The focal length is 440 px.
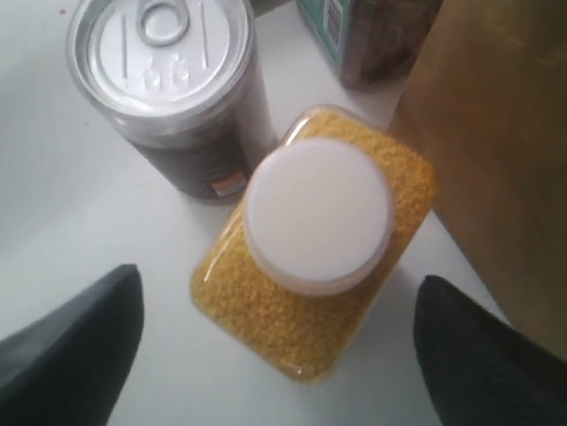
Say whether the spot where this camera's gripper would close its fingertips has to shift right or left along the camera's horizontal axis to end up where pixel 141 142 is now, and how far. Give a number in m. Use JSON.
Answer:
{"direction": "left", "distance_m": 0.060}

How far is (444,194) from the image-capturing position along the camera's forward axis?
0.795 feet

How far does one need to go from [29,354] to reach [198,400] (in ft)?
0.62

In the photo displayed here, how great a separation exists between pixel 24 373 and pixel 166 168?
0.459ft

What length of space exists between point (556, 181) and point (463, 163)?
2.20 inches

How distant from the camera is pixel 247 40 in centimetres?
17.5

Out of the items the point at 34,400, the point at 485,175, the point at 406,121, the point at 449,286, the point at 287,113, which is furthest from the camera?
the point at 287,113

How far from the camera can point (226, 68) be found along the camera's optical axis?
6.80 inches

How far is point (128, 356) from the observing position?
0.11 m

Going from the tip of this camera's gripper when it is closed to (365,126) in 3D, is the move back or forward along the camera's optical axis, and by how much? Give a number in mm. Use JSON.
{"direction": "forward", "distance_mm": 25}

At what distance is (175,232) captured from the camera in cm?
27.8

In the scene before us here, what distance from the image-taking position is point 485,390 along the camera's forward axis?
89 millimetres

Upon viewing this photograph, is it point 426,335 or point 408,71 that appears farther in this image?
point 408,71

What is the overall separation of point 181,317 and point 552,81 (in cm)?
22.0

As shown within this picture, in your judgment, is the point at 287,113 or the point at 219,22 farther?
the point at 287,113

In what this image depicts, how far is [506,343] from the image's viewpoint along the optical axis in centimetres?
8.1

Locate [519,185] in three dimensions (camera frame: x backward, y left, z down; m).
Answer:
(-0.172, -0.093, -0.003)

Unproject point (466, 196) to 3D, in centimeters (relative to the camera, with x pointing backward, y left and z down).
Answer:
(-21.9, -9.2, 0.1)

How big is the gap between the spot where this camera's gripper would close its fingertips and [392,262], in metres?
0.04

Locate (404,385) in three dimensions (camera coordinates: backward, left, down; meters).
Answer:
(-0.239, -0.066, 0.104)

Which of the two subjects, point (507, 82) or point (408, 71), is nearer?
point (507, 82)

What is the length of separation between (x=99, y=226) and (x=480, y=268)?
23.2cm

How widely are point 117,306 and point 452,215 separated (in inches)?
7.72

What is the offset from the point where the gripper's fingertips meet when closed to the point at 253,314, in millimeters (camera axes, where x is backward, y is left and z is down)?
(-6, 10, 1)

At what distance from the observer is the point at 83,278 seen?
0.27 m

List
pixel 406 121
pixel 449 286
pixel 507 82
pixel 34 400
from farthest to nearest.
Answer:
pixel 406 121 > pixel 507 82 > pixel 449 286 > pixel 34 400

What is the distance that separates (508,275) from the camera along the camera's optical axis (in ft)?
0.71
